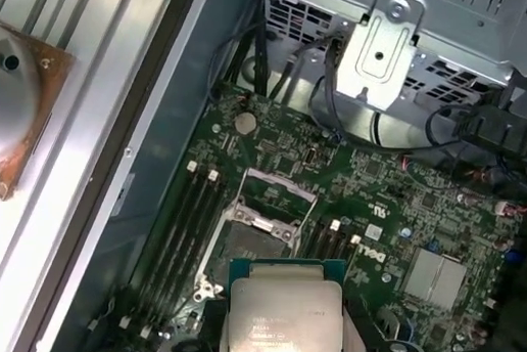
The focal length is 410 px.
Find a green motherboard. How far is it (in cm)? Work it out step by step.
Position in the image: (429, 239)
Endpoints: (170, 190), (481, 317)
Size in the image = √((481 − 170)² + (317 − 190)²) = 336 px
Actual size ≈ 30.2 cm
Depth = focal length × actual size ÷ size in the image = 410 × 30.2 ÷ 336 = 36.9 cm
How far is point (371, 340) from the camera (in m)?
0.12
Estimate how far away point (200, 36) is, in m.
0.27
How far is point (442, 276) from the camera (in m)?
0.35
